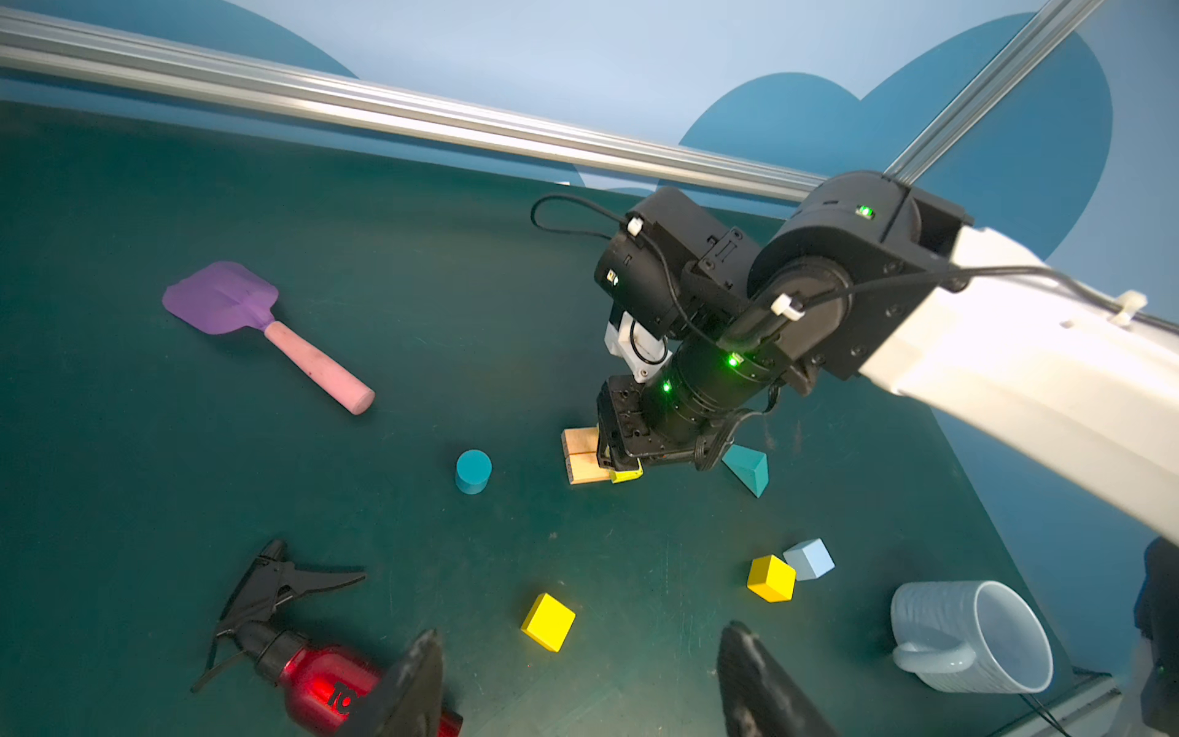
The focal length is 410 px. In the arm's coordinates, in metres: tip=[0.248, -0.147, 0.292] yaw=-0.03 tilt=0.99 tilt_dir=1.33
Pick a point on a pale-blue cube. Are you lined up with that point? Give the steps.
Pale-blue cube: at (809, 560)
Going straight down, the gripper lands at: (469, 651)
Error right in the picture ≈ 0.332 m
Error up in the picture ≈ 0.074 m
Picture right, in the arm's axes = (cos(yaw), sin(yaw)) = (cos(-0.03), sin(-0.03)) = (1.000, -0.030)
Picture up, in the arm's axes = (-sin(yaw), cos(yaw)) = (0.030, 1.000)
Move = error right · picture right + error up · picture up = 0.332 · (1.000, -0.030) + 0.074 · (0.030, 1.000) = (0.334, 0.064) m
Goal = tip + move = (0.248, -0.147) + (0.334, 0.064) = (0.582, -0.083) m
Distance to move = √(0.334² + 0.064²) = 0.340 m
Lined up (within 0.02 m)? 0.340 ≥ 0.02, so no
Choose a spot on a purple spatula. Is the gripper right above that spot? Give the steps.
Purple spatula: at (219, 299)
Going straight down, the gripper lands at: (469, 651)
Error right in the picture ≈ -0.247 m
Error up in the picture ≈ 0.257 m
Picture right, in the arm's axes = (cos(yaw), sin(yaw)) = (cos(-0.03), sin(-0.03)) = (1.000, -0.030)
Picture up, in the arm's axes = (-sin(yaw), cos(yaw)) = (0.030, 1.000)
Move = error right · picture right + error up · picture up = -0.247 · (1.000, -0.030) + 0.257 · (0.030, 1.000) = (-0.239, 0.264) m
Goal = tip + move = (0.248, -0.147) + (-0.239, 0.264) = (0.009, 0.117) m
Distance to move = √((-0.239)² + 0.264²) = 0.356 m
Lined up (within 0.02 m)? 0.356 ≥ 0.02, so no
